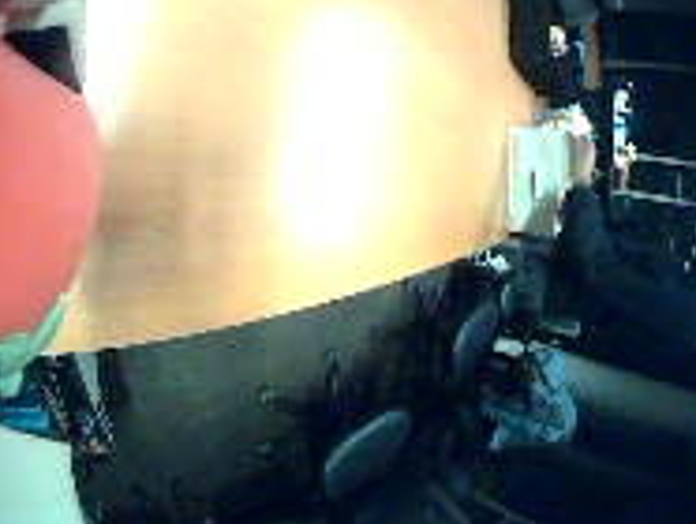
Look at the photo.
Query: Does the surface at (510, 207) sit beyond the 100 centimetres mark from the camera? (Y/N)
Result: N
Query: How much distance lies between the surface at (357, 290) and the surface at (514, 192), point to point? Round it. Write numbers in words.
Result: Sixty-five centimetres
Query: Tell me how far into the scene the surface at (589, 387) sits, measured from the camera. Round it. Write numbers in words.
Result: Two hundred sixteen centimetres
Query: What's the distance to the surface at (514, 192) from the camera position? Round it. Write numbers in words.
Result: Seventy-seven centimetres
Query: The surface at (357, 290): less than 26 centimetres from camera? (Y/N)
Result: N
